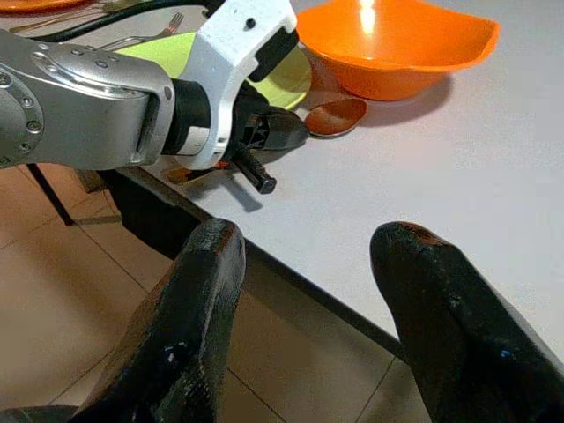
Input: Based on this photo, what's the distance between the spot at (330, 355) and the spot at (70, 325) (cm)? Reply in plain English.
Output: The distance separating the spot at (330, 355) and the spot at (70, 325) is roughly 62.0 centimeters.
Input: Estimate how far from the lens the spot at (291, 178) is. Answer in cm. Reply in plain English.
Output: The spot at (291, 178) is at a depth of 25.7 centimeters.
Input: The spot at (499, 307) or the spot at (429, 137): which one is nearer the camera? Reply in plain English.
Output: The spot at (499, 307) and the spot at (429, 137) differ in depth, and the closer of them is the spot at (499, 307).
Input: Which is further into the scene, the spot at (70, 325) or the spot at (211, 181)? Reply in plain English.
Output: Of the spot at (70, 325) and the spot at (211, 181), the one sitting further away is the spot at (70, 325).
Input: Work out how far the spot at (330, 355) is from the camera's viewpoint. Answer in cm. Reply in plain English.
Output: The spot at (330, 355) has a depth from the camera of 81.6 centimeters.
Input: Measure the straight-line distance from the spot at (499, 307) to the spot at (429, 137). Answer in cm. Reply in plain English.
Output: The straight-line distance between the spot at (499, 307) and the spot at (429, 137) is 25.2 centimeters.
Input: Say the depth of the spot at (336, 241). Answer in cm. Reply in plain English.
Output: In camera coordinates, the spot at (336, 241) has a depth of 21.8 centimeters.
